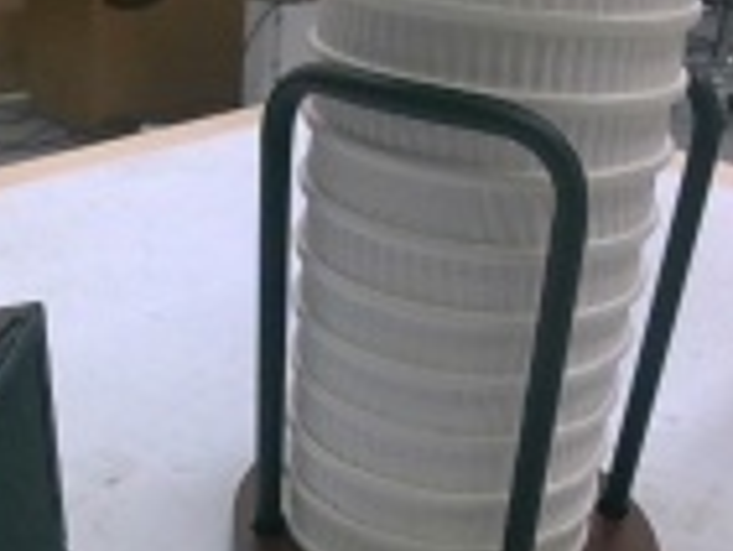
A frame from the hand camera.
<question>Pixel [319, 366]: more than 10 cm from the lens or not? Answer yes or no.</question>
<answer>yes</answer>
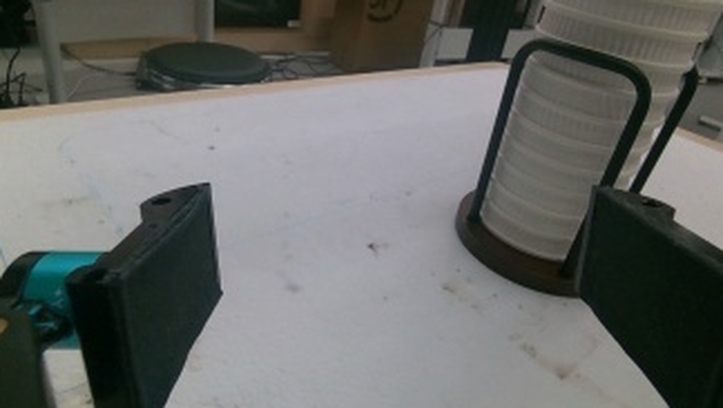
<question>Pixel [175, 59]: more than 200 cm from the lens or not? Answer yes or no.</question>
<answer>no</answer>
